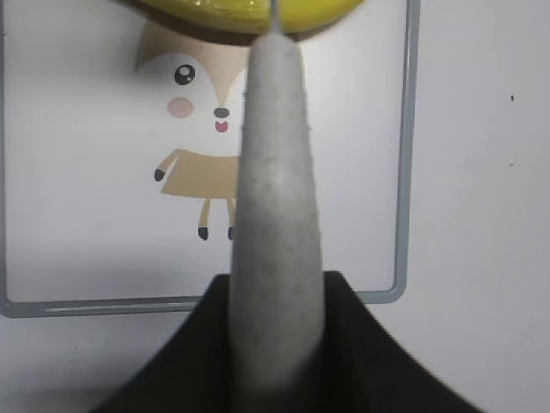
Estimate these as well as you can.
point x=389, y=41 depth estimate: 11.6in
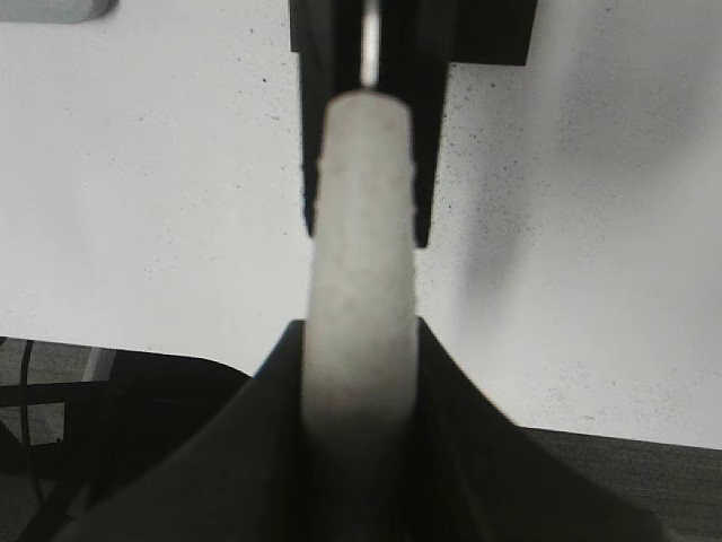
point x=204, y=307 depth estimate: 10.7in
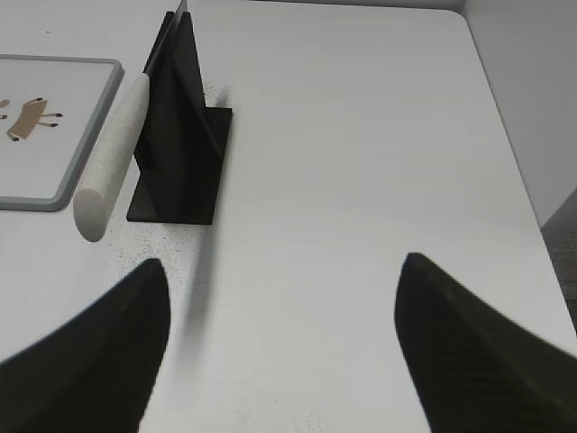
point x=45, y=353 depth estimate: 2.9in
